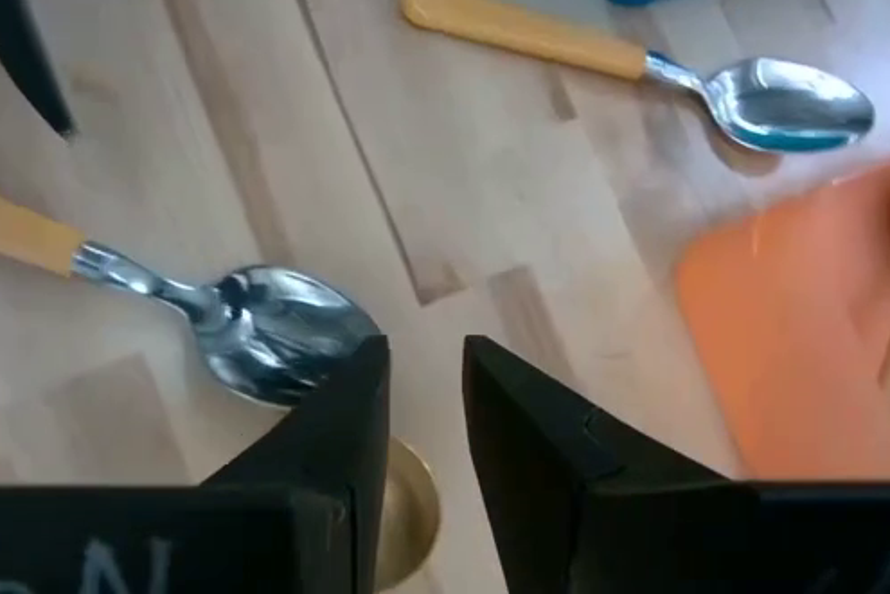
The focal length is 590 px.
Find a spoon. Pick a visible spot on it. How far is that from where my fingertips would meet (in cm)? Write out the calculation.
Where the fingertips would meet: at (440, 363), depth ~ 10.9 cm
Spoon: at (788, 108), depth ~ 22.1 cm
Forward = object depth - fingertip depth = 22.1 - 10.9 = 11.2 cm
Right of the fingertips ~ 14.4 cm
Down from the fingertips ~ -7.7 cm
Total distance = sqrt(forward**2 + right**2 + down**2) = sqrt(11.2**2 + 14.4**2 + (-7.7)**2) = 19.8 cm
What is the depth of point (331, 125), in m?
0.203
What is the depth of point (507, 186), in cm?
21.4
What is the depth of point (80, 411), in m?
0.172
